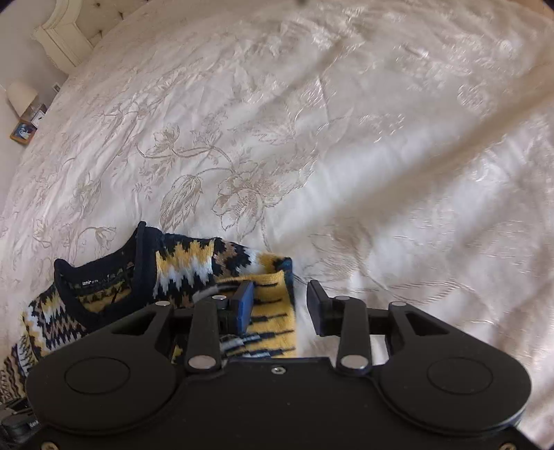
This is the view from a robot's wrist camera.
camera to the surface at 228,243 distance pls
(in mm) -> I'd estimate 187 millimeters.
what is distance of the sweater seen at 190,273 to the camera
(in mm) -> 184 millimeters or so.
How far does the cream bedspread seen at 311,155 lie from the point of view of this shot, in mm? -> It's 193 millimeters away.
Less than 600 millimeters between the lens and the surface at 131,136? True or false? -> true
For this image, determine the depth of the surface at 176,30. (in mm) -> It's 506 millimeters away.
